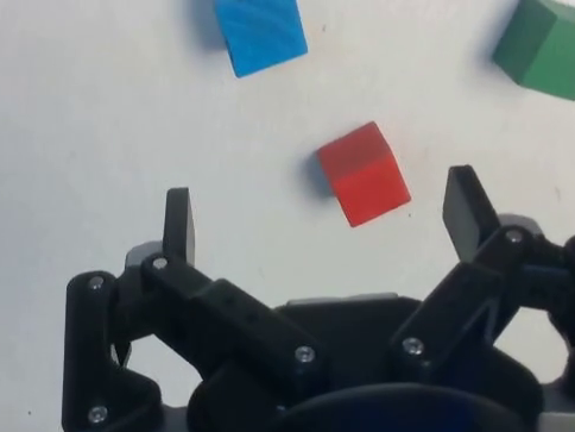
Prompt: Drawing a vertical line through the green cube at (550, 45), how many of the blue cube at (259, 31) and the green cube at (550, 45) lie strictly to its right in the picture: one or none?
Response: none

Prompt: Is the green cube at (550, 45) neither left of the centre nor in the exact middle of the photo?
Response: yes

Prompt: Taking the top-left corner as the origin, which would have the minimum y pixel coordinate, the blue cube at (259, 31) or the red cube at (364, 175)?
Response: the blue cube

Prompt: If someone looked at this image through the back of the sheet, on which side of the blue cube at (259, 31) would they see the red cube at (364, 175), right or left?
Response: left

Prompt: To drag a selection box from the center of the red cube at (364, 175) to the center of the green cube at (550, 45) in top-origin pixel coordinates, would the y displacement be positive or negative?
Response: negative

